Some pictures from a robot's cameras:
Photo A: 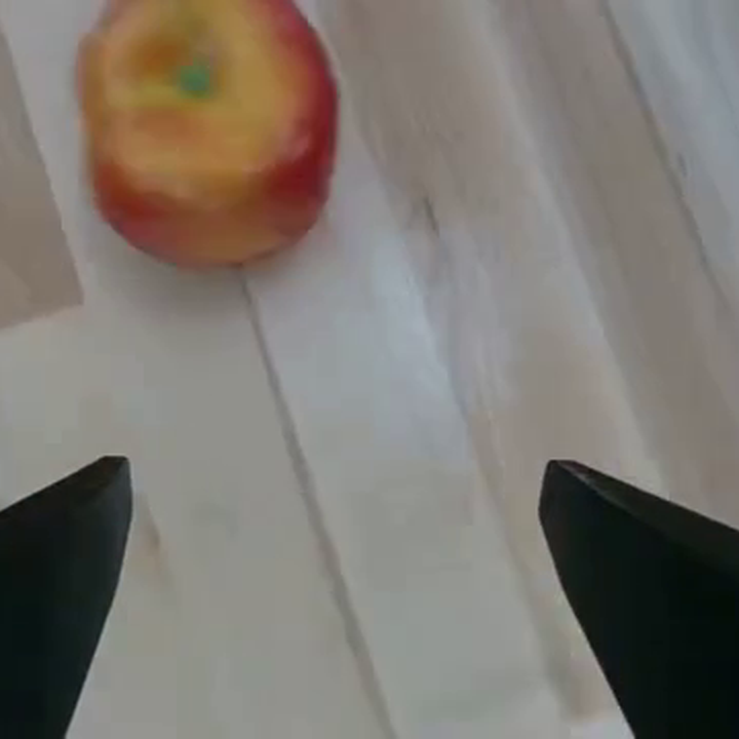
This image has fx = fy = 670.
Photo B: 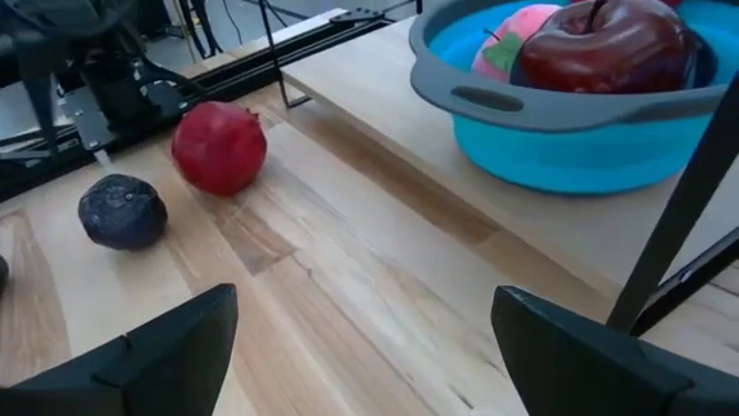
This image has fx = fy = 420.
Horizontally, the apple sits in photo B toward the right.
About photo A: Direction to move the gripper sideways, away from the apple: right.
